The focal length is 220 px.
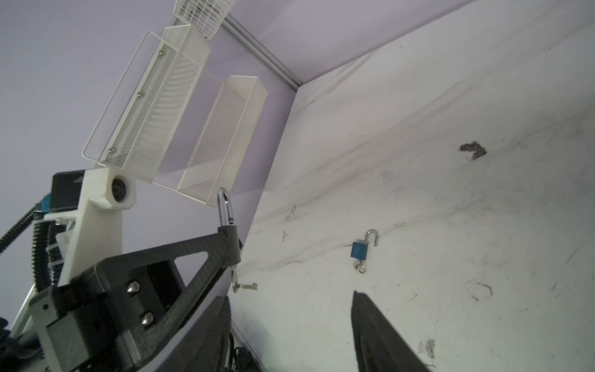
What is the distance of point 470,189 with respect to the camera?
302 millimetres

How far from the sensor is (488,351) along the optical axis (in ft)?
0.797

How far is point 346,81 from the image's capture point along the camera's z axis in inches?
22.87

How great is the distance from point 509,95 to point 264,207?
552mm

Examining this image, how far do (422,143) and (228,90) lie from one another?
0.522 meters

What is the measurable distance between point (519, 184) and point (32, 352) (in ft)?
1.500

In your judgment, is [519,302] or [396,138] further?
[396,138]

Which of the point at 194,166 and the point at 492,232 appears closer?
the point at 492,232

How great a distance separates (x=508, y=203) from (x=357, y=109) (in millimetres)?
324

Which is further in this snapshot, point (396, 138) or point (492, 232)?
point (396, 138)

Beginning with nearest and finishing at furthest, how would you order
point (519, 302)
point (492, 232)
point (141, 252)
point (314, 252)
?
1. point (141, 252)
2. point (519, 302)
3. point (492, 232)
4. point (314, 252)

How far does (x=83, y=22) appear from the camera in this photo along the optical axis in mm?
454

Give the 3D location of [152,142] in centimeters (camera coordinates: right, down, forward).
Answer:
(-30.3, -8.5, 44.5)

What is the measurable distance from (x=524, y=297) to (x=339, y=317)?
9.08 inches

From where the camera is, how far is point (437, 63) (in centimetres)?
40.3

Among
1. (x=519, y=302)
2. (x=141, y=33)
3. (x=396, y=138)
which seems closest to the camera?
(x=519, y=302)

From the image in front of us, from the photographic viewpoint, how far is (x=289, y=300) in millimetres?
464

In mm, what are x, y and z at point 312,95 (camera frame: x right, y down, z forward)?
(43, -264, 686)

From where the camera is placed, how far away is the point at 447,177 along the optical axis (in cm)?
32.7

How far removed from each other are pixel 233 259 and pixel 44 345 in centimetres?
10.4

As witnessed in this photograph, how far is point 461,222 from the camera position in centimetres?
29.6

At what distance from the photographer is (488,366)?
0.239 meters

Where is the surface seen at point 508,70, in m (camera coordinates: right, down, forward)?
(0.293, -0.150, 0.316)
